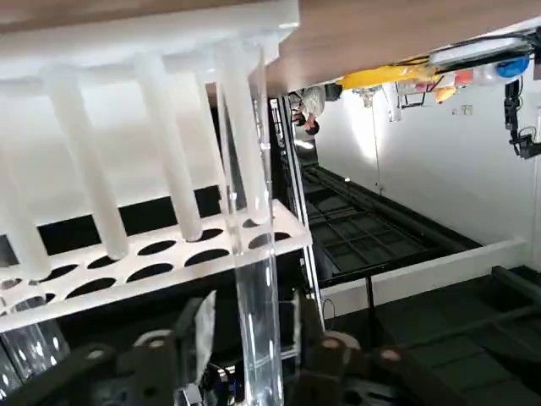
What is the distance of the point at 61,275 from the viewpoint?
180 mm

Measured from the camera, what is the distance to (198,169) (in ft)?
0.544

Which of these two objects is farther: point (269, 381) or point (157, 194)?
point (157, 194)

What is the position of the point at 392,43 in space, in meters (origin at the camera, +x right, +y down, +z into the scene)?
(0.100, -0.136, 0.269)

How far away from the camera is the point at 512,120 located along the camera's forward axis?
3.537 ft

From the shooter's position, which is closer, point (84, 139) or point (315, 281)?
point (84, 139)

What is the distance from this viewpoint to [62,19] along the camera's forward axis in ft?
0.290

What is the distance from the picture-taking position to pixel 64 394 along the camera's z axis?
0.087 m

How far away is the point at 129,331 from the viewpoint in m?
1.426

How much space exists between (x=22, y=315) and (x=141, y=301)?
4.602ft

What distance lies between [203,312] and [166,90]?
0.090m

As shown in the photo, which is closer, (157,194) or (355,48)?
(157,194)

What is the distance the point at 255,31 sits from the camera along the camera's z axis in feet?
0.361

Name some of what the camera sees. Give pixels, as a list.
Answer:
- clear test tube (250, 253)

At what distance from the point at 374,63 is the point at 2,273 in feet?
1.577

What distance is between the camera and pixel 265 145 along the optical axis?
13.0 centimetres

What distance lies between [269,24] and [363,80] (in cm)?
65.1

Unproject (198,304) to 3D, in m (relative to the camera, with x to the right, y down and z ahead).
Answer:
(-0.031, 0.041, 0.139)
